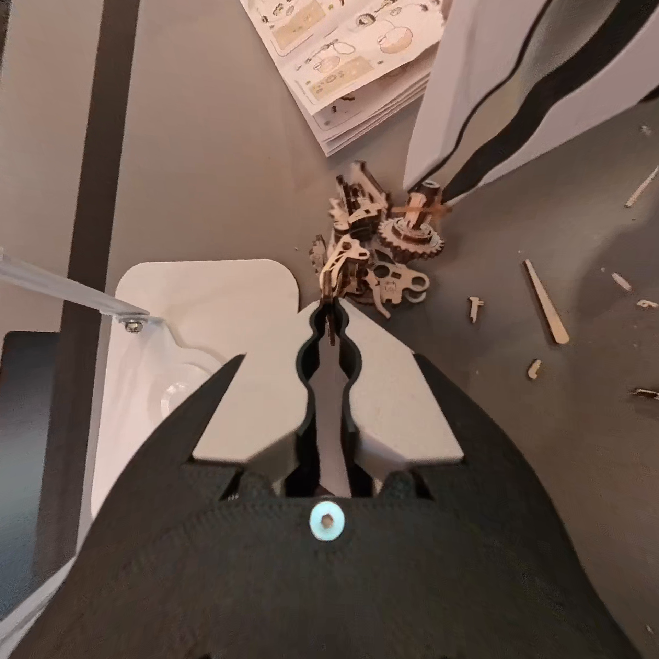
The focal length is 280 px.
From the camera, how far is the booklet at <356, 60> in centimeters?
18.6 cm.
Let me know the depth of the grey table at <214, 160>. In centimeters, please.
23.3 cm.
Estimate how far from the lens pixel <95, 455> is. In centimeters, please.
23.5 cm.
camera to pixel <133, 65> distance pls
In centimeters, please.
26.4 cm.
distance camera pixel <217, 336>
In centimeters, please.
21.4 cm.
